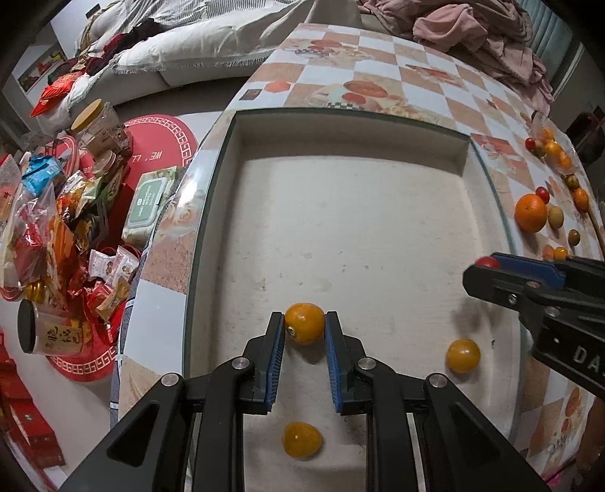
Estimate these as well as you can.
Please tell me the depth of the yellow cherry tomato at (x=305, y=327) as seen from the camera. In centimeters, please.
11.2 cm.
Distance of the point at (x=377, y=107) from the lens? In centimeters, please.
Maybe 20.5 cm.
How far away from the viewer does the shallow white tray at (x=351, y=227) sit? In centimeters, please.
15.6 cm, roughly.
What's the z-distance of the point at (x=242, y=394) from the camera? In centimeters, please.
It's about 6.8 cm away.
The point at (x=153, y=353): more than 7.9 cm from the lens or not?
yes
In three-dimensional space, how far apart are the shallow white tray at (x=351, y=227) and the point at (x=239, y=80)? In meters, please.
Roughly 1.438 m.
